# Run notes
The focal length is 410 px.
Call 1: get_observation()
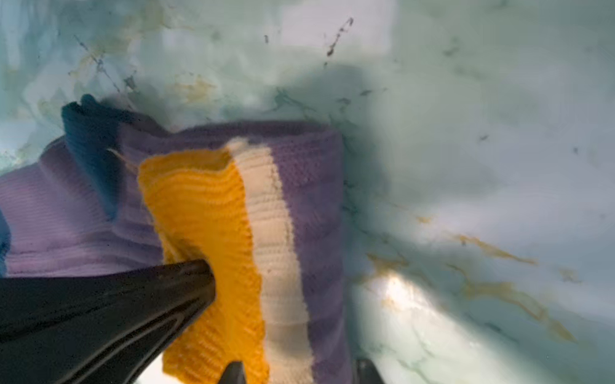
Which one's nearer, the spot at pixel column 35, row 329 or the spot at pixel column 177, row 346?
the spot at pixel column 35, row 329
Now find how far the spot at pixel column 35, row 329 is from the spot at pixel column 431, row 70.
12.0 centimetres
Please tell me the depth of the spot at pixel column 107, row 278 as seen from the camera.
12.2 centimetres
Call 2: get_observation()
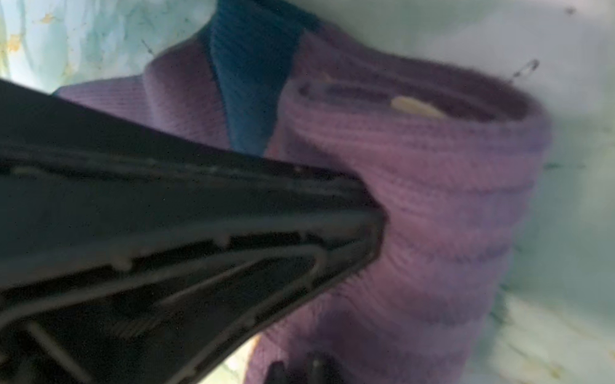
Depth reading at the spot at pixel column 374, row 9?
9.8 centimetres
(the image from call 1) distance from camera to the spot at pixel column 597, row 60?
8.5 centimetres
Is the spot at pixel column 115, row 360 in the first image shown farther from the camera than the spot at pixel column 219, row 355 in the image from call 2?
yes
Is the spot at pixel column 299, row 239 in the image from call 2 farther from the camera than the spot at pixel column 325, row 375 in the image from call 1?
no
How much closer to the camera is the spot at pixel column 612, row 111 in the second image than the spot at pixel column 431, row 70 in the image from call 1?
2.8 centimetres
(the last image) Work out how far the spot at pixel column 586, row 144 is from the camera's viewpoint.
7.8 centimetres
